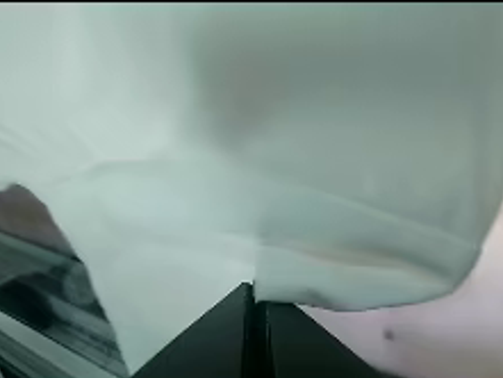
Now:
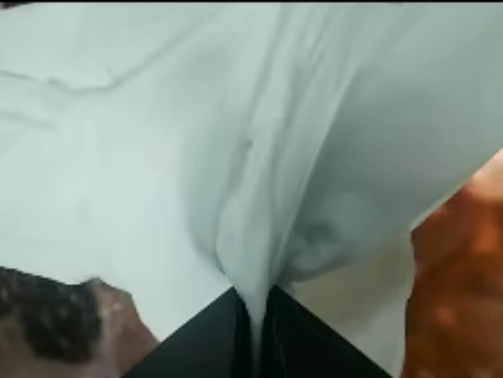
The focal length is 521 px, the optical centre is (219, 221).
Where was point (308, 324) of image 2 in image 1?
on the gripper
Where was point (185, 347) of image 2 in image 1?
on the gripper
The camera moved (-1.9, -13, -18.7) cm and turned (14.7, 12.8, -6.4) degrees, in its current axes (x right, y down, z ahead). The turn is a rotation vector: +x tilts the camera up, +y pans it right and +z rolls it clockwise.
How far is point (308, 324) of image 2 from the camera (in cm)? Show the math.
Same point in image 1: it moves with the camera, so can't triangulate
Estimated depth ≈ 12.9 cm
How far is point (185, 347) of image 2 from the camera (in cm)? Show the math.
Same point in image 1: it moves with the camera, so can't triangulate
Estimated depth ≈ 11.6 cm
